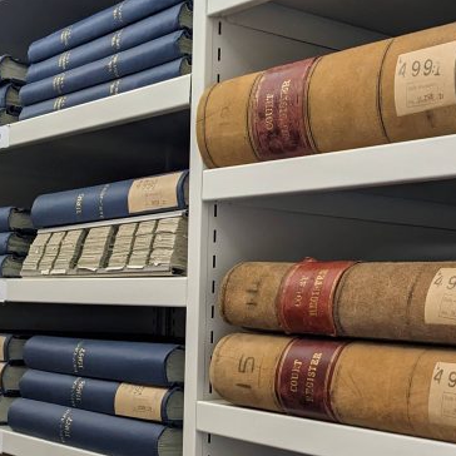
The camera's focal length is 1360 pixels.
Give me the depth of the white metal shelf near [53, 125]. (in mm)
2569 mm
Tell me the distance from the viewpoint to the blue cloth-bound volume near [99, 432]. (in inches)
96.1 in
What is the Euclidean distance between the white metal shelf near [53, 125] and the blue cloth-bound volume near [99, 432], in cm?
60.0 cm
